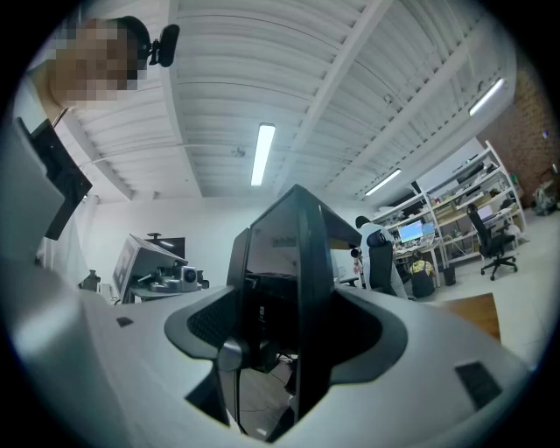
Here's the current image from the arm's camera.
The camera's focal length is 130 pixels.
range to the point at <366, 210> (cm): 404
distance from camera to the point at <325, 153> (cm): 233
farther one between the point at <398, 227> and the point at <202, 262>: point at <398, 227>
